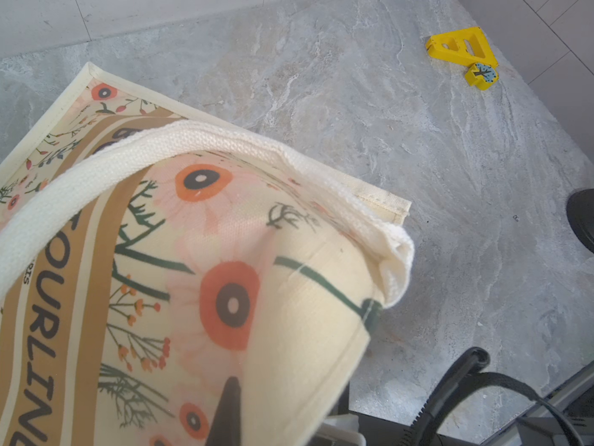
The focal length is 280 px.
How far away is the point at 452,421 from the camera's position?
0.378 meters

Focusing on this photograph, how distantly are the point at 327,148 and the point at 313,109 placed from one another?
71mm

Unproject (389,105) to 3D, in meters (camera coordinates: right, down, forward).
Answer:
(0.154, -0.191, 0.528)

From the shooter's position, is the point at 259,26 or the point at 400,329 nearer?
the point at 400,329

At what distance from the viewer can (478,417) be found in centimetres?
39.1

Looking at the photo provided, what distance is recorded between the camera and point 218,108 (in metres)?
0.425

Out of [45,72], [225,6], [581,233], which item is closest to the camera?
[45,72]

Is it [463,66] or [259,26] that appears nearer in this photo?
[259,26]

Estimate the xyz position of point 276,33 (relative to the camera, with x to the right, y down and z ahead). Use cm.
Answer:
(-4.0, -31.9, 51.1)

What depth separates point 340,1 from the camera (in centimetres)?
58.9

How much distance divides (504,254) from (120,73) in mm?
640

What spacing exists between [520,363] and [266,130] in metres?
0.458

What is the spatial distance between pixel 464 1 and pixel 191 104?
677 mm

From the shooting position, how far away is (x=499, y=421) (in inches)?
15.66

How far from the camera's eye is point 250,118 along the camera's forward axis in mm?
435

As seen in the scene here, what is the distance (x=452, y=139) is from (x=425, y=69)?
0.145 metres

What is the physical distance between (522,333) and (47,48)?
0.810 m

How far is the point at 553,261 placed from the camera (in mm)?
516

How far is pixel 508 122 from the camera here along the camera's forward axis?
60.1 cm

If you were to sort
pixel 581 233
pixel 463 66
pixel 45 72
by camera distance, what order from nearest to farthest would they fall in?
pixel 45 72 < pixel 581 233 < pixel 463 66

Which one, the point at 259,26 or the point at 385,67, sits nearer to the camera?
the point at 259,26

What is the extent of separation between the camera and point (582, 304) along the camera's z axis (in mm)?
504

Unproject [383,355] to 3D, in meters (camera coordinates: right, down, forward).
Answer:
(0.103, 0.155, 0.381)
